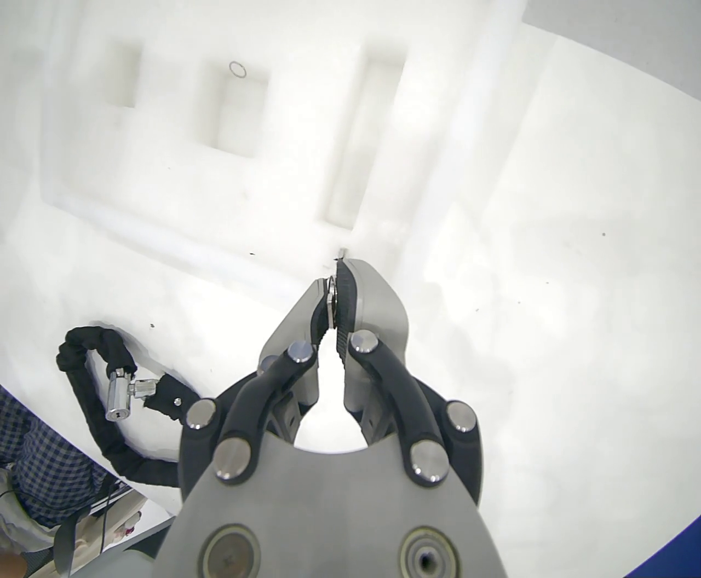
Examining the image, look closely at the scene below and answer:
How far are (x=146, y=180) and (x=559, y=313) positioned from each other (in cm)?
29.9

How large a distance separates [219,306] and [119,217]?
10.0 centimetres

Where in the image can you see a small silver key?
(331, 290)

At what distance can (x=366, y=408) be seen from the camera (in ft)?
0.28

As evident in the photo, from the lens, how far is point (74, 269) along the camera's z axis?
26.9 centimetres

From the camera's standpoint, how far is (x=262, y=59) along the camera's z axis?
14.3 cm

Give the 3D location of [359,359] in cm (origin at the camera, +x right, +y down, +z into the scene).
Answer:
(0.6, 2.4, 7.9)

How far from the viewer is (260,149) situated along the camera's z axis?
6.23 inches

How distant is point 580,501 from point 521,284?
0.21 metres

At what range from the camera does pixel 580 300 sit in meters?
0.16

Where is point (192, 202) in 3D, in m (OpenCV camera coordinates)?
(-0.099, -0.052, 0.175)

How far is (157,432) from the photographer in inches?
11.86

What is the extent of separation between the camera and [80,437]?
353mm

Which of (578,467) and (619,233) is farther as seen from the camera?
(578,467)

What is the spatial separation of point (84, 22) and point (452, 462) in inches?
12.72

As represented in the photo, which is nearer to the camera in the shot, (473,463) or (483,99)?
(473,463)

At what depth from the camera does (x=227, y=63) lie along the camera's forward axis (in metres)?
0.15

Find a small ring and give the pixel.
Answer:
[236, 68]

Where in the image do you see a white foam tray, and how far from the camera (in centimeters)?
[163, 180], 17.7 centimeters

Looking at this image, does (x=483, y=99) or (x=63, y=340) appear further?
(x=63, y=340)
